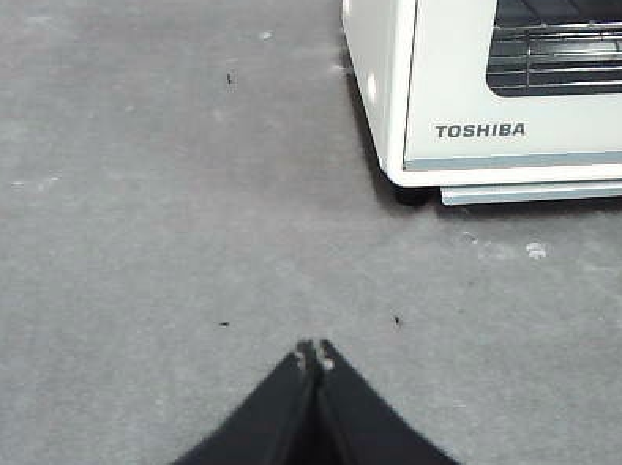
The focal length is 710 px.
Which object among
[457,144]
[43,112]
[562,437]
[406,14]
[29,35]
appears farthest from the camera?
[29,35]

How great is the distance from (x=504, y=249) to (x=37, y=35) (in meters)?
0.418

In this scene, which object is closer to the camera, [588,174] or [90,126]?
[588,174]

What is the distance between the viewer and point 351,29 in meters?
0.446

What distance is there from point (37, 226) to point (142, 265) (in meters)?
0.067

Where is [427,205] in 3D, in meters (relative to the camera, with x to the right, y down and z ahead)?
(0.061, -0.014, 0.375)

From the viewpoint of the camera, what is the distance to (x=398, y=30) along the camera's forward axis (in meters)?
0.299

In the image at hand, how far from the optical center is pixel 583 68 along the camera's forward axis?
31.5 centimetres

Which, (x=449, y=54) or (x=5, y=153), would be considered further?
(x=5, y=153)

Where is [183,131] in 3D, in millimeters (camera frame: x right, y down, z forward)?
(-79, -63, 443)

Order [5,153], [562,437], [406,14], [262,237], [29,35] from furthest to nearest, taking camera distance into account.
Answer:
[29,35]
[5,153]
[262,237]
[406,14]
[562,437]

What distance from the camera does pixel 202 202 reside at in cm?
38.0

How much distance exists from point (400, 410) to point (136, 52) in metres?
0.378

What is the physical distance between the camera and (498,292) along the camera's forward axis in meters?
0.321

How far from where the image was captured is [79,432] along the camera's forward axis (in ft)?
0.862

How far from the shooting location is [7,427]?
26.5cm

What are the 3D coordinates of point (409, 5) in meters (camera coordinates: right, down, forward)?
(0.040, -0.093, 0.292)

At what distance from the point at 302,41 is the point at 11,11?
0.849ft

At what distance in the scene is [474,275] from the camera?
1.085 feet

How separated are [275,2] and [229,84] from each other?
166 millimetres

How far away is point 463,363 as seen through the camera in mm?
287

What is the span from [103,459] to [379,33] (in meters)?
0.219

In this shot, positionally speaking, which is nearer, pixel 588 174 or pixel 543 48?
pixel 543 48
